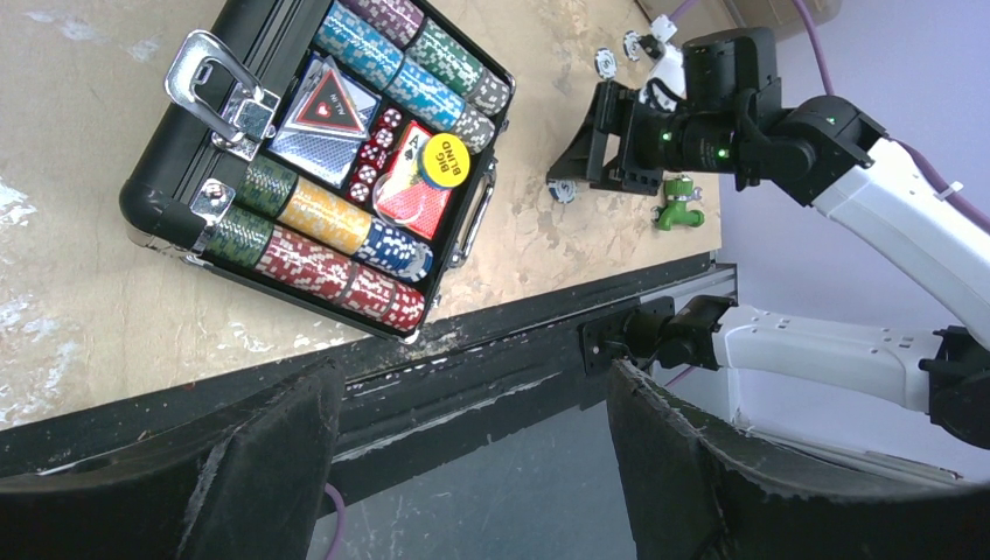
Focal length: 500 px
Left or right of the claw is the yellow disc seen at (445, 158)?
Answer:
left
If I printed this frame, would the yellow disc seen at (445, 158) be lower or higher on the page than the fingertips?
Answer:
higher
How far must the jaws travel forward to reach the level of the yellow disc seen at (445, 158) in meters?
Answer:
0.323 m
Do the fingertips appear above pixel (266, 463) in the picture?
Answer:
yes
